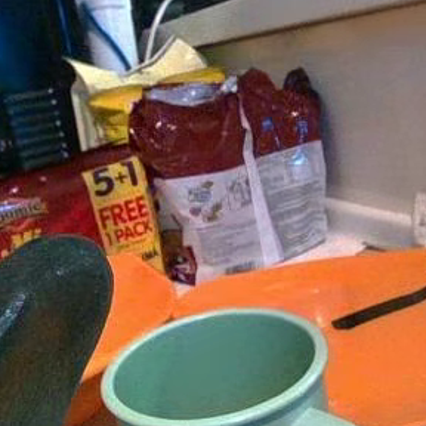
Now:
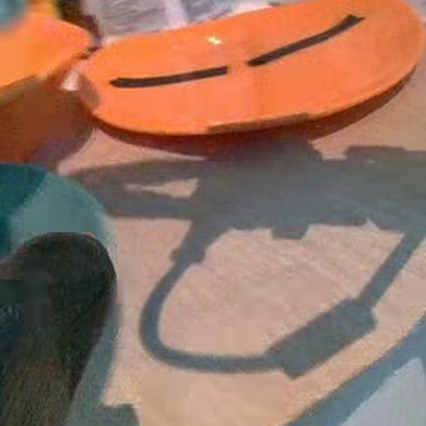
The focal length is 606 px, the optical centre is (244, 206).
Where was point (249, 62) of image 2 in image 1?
[334, 322]
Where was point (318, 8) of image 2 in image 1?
[411, 261]
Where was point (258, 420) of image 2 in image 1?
out of view
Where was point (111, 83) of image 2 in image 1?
hidden
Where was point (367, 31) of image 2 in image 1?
out of view
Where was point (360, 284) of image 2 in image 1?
out of view
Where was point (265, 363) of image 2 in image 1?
out of view
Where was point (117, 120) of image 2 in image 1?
hidden
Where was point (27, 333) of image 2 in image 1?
on the gripper
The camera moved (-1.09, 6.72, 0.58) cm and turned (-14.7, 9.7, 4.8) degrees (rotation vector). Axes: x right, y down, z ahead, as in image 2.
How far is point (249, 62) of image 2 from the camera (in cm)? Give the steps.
Match in image 1: (334, 322)
Lens distortion: small
Without the rotation = (334, 322) rotated by (14.7, -9.7, -4.8) degrees = (232, 161)
Shift in y = 161 - 62 = 99 px
Pixels from centre = 161 - 206 = -45 px
Depth = (focal length × move down - pixels from centre × move ahead) / shift = (606 × 6.72 - (-45) × 0.58) / 99 = (4072.32 - (-26.1)) / 99 = 4098.42 / 99 = 41.4 cm
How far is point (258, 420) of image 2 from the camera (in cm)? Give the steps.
Match in image 1: out of view, so can't triangulate
Depth by eye ≈ 16.9 cm
